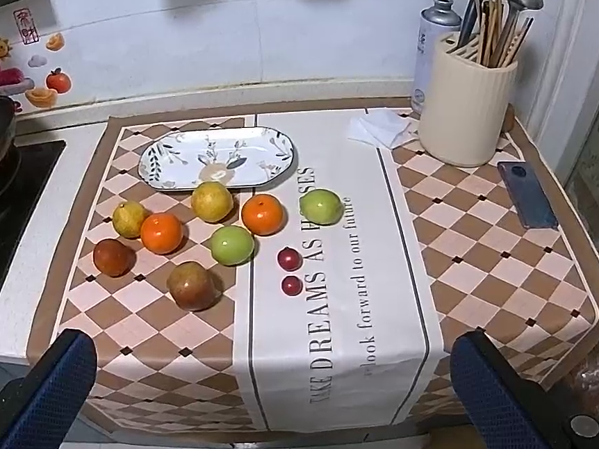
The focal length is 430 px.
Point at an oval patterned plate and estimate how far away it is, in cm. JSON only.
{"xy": [238, 156], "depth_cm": 76.7}
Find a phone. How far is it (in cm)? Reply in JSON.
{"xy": [531, 203], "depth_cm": 63.9}
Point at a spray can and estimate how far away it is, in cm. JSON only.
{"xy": [439, 18], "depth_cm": 67.8}
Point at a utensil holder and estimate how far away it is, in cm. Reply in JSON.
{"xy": [466, 96], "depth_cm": 62.2}
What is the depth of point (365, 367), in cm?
51.3
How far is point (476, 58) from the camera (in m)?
0.61
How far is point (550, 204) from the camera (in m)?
0.64
